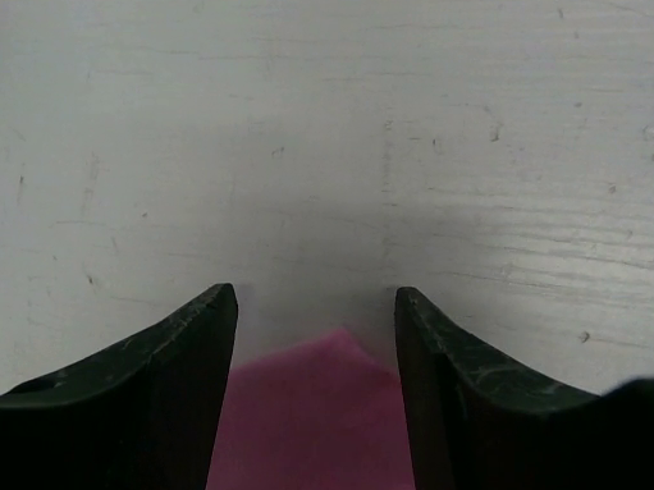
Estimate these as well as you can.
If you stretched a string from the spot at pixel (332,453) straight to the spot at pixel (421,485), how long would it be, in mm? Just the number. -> 49
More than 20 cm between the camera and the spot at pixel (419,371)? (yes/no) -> no
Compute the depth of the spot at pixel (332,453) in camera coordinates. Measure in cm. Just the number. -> 15.4
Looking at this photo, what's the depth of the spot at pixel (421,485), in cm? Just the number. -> 11.0
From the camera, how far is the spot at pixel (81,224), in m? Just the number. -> 0.181
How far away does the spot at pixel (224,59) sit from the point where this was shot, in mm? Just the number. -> 171
